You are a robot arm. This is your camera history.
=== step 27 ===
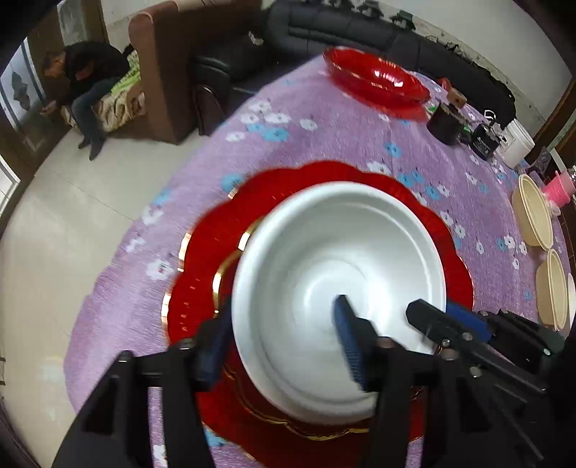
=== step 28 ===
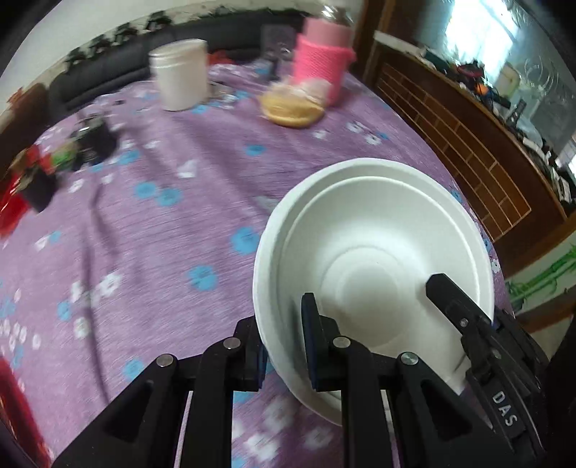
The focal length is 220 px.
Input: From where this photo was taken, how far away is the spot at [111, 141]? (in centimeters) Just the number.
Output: 21
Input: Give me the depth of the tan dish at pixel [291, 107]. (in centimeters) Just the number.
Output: 24
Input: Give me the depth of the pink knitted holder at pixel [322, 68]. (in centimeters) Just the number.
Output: 24
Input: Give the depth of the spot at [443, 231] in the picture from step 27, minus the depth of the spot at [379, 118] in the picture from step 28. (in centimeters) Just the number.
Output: -14
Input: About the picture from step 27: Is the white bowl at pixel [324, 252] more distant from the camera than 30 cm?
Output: no
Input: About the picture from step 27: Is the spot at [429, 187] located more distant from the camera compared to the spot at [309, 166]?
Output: yes
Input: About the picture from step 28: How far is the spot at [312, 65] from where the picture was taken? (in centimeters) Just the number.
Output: 23
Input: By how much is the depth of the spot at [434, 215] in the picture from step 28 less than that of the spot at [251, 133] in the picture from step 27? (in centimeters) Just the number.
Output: 8
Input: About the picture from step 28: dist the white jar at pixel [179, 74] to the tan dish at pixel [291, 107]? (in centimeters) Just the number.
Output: 17
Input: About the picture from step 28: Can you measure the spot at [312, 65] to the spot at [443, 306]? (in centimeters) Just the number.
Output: 32
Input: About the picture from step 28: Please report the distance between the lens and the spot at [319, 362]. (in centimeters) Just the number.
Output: 7
